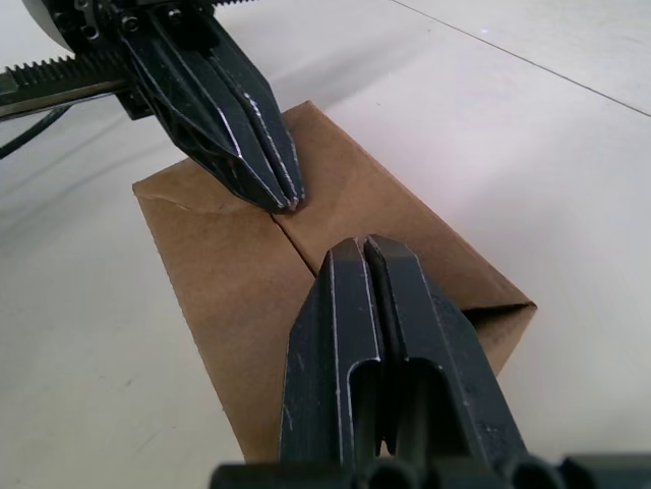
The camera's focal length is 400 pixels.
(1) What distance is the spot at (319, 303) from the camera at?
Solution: 7.0 cm.
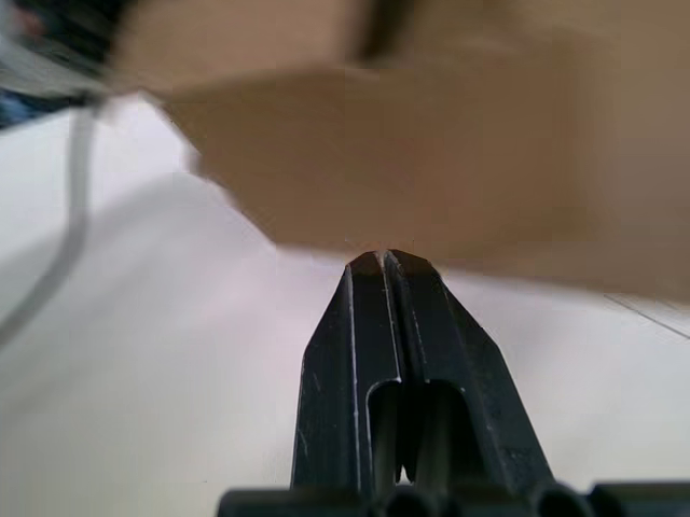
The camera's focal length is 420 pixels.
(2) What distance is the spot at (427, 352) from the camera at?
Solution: 6.2 cm.
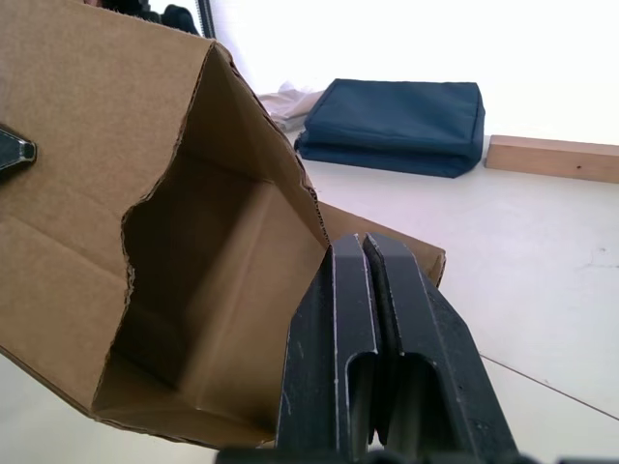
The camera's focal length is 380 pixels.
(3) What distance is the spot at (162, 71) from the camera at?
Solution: 8.9 cm.
